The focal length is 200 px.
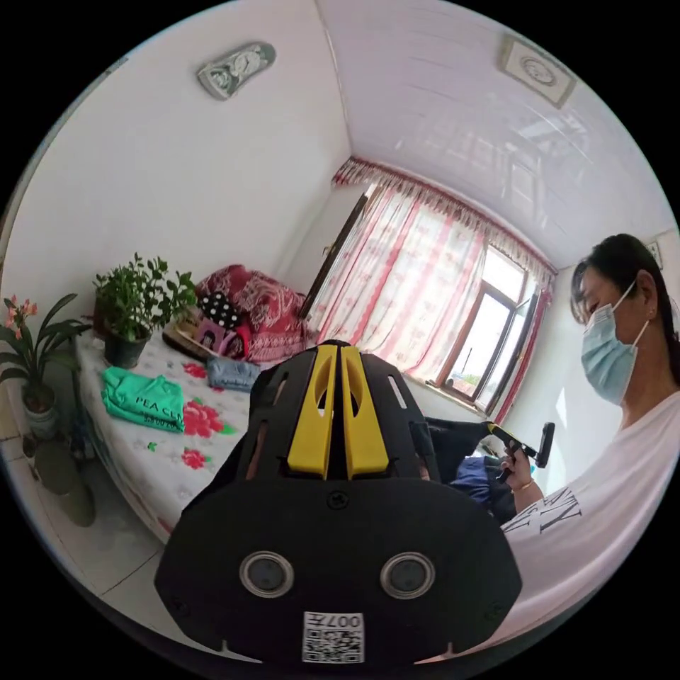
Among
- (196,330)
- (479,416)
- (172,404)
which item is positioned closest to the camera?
(172,404)

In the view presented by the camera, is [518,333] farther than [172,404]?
Yes

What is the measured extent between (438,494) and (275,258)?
257.5cm

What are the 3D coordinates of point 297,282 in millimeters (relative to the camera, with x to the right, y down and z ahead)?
(-600, -819, 2487)

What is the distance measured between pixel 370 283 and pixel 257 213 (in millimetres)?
1545

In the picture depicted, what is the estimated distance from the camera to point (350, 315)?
8.311 feet

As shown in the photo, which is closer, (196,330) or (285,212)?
(196,330)

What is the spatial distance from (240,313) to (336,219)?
6.028 ft

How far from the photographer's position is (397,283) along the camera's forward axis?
7.866ft

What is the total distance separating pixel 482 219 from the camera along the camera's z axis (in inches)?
80.97

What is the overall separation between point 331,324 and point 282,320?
31.28 inches

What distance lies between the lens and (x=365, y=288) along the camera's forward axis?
2.458 meters

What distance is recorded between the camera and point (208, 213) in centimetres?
117.8

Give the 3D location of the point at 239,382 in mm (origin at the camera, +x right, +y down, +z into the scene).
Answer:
(-621, 218, 1081)

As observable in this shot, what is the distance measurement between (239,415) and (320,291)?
5.431ft

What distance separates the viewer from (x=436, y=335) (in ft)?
7.992

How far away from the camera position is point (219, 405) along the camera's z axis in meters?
0.861

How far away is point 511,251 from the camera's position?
6.800 ft

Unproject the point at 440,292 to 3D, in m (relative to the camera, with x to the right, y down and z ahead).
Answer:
(1.272, -0.692, 2.342)

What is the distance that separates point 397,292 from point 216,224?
211.7 cm

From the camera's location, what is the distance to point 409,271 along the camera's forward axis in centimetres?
235.5

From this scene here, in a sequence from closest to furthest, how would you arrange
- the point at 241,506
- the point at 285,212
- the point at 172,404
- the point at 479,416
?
the point at 241,506 → the point at 172,404 → the point at 285,212 → the point at 479,416

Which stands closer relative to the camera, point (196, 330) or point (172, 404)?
point (172, 404)
